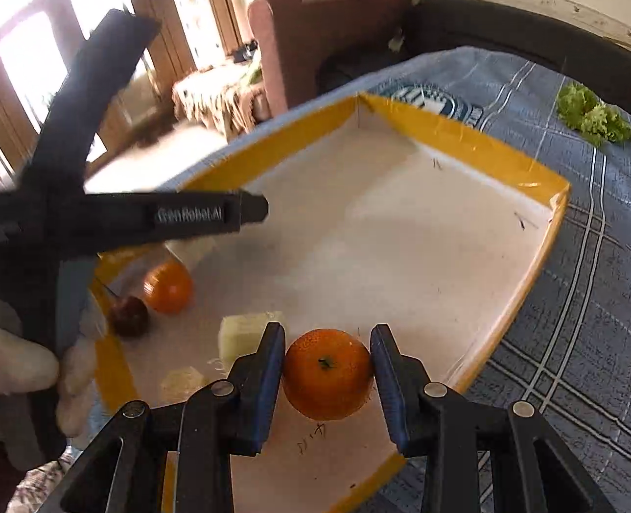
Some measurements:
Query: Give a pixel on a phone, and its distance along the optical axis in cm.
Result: no phone in view
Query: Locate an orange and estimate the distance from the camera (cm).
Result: (168, 288), 17.9 cm
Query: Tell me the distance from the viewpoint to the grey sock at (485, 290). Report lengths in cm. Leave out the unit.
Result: not in frame
